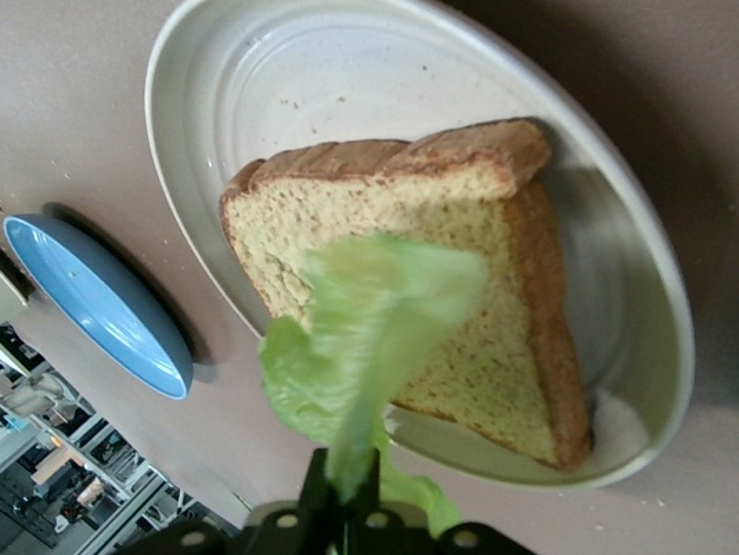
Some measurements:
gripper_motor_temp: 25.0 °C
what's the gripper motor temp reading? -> 25.0 °C
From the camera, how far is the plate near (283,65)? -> 6.3 inches
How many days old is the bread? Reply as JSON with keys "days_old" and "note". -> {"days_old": null, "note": "can't tell the bread's age from a photo"}
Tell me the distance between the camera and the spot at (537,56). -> 4.8 inches
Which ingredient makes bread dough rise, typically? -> Yeast
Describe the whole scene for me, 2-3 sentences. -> A black gripper is holding a piece of green lettuce over a slice of bread on a whitish plate. A blue dish sits nearby on the same brownish-grey surface. Past the edge of that surface there's a cluttered area with metal framing and assorted equipment.
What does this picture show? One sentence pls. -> A wrist-camera style view of a gripper holding lettuce above bread on a plate, with a blue dish off to the side.
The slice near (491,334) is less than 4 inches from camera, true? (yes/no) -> No
